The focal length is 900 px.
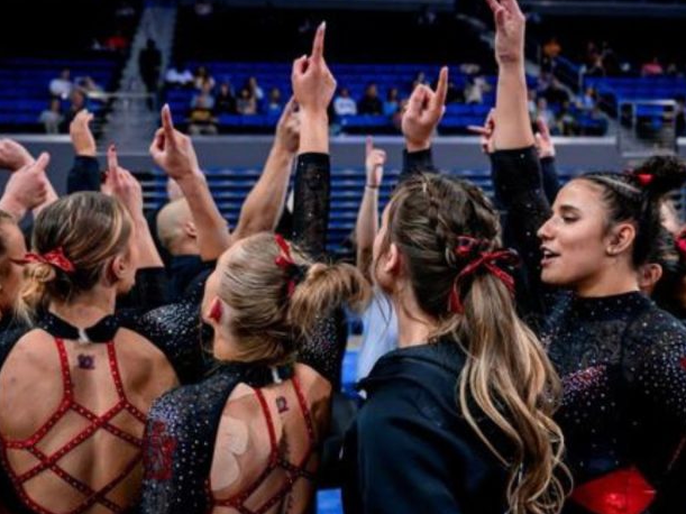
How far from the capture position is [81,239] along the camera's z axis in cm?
185

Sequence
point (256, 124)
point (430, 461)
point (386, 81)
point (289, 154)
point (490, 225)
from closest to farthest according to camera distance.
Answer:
1. point (430, 461)
2. point (490, 225)
3. point (289, 154)
4. point (256, 124)
5. point (386, 81)

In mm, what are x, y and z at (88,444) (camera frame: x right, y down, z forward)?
(-519, 383, 1807)

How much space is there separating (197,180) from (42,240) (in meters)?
0.52

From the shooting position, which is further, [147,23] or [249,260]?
[147,23]

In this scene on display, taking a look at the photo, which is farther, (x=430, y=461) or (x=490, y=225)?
(x=490, y=225)

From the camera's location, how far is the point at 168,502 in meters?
1.59

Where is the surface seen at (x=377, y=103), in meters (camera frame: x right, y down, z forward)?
(0.49, -2.15, 12.76)

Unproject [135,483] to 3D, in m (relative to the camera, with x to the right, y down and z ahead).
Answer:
(-0.44, 0.48, 1.87)

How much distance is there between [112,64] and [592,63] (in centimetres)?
832

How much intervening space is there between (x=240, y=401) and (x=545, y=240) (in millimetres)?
729

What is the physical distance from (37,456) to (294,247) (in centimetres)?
68

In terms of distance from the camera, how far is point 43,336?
71.7 inches

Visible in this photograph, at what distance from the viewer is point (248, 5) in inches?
670

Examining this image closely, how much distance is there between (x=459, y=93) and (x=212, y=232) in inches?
480

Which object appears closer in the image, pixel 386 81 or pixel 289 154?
pixel 289 154

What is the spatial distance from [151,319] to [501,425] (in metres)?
0.83

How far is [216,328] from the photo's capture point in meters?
1.77

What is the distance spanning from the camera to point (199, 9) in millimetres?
15967

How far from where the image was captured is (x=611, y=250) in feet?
6.13

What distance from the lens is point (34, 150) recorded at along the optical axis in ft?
35.9

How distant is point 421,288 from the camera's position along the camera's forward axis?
164 cm

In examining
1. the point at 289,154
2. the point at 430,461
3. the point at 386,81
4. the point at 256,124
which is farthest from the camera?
the point at 386,81
